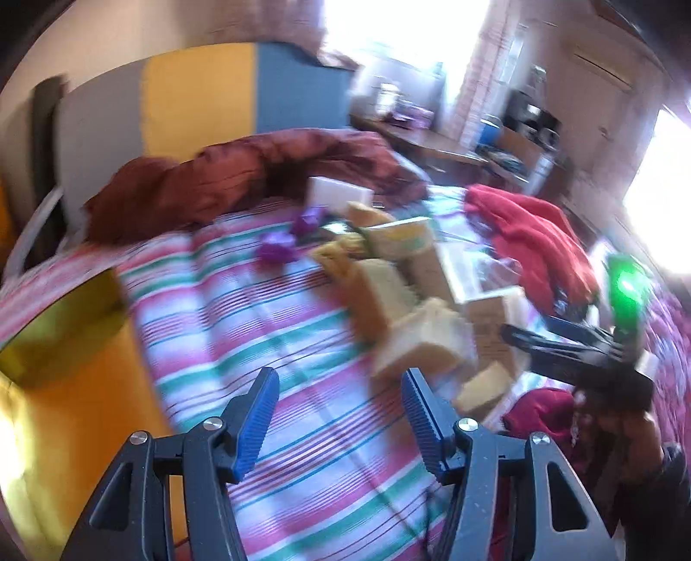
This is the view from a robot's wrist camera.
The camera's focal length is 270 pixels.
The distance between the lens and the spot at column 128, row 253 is 0.295 metres.
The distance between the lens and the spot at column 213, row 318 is 0.267 metres.
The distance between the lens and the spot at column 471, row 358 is 0.224 metres.
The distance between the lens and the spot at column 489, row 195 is 0.525 metres.
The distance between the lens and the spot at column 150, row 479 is 0.046 metres.
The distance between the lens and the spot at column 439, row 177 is 1.140 metres.
